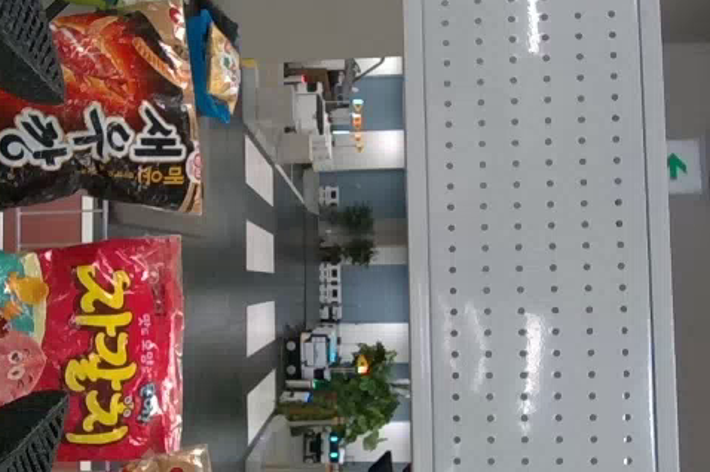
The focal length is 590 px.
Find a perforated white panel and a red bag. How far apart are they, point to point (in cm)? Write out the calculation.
Perforated white panel: at (542, 248), depth ≈ 44.3 cm
Red bag: at (8, 354), depth ≈ 36.8 cm
Gap in the image plane ≈ 37.5 cm
Depth gap = 44.3 - 36.8 = 7.5 cm
Total distance = sqrt(gap in the image plane^2 + depth gap^2) = sqrt(37.5^2 + 7.5^2) = 38.2 cm
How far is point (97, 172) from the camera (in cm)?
42.6
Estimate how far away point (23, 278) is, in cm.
38.5
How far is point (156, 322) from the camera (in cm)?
44.5
